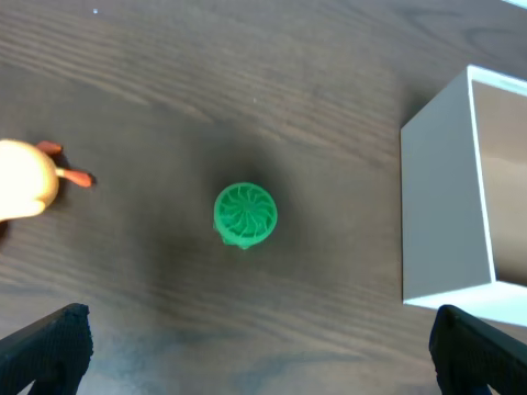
Prompt: Looking at the picture, would you say the box @ [503, 146] is left or right of the green round toy?
Response: right

Prompt: Would the robot find the green round toy narrow enough for its fingers, which open to 2.7 inches?
Response: Yep

